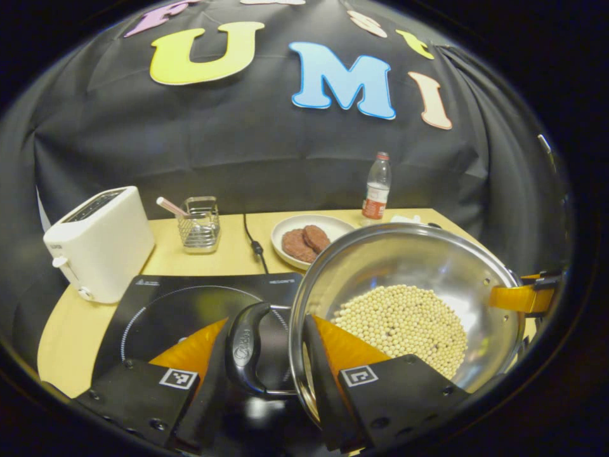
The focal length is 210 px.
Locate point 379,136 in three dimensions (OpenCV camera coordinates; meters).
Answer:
(0.264, -0.343, 0.582)

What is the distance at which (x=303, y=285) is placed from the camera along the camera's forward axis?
0.498ft

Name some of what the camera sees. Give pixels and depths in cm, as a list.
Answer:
- pot (405,266): 24.1 cm
- induction cooktop (188,304): 21.5 cm

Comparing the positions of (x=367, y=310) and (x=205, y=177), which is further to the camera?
(x=205, y=177)

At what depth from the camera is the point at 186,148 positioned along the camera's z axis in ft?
1.449

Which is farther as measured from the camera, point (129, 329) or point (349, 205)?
point (349, 205)

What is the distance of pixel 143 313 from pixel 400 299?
332 mm

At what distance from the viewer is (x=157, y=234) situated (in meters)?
0.450

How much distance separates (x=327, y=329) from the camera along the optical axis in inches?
4.71

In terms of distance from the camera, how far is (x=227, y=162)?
0.503 meters

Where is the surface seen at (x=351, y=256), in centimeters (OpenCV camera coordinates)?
(5.1, 3.4, 21.1)

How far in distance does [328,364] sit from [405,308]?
0.169 meters

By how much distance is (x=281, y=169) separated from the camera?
1.847 ft

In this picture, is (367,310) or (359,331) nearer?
(359,331)

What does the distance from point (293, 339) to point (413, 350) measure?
0.142 m

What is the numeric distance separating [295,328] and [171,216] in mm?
584

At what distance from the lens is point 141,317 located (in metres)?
0.173

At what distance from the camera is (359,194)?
670mm
